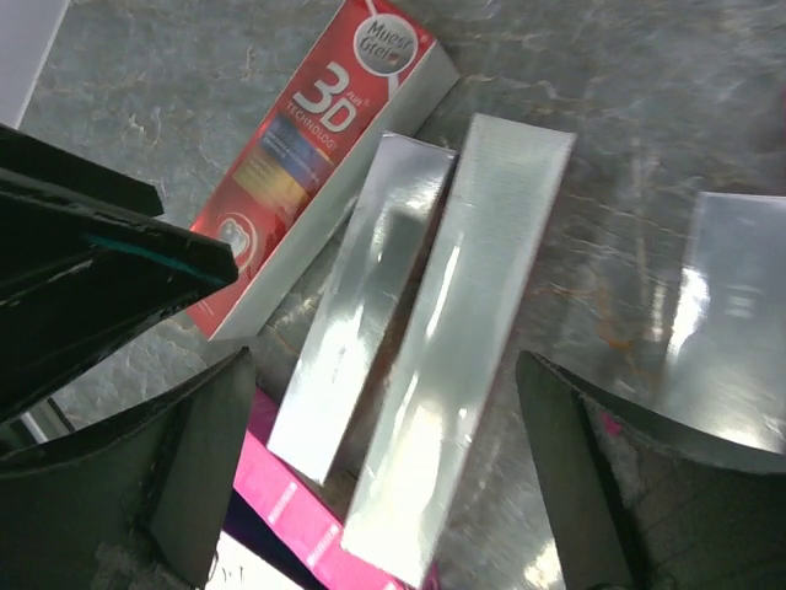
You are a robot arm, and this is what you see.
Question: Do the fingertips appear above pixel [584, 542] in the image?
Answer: yes

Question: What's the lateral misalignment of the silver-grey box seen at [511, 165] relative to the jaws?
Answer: right by 4.9 cm

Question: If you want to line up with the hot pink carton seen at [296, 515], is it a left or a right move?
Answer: left

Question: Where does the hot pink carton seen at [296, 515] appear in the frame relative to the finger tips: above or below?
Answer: below

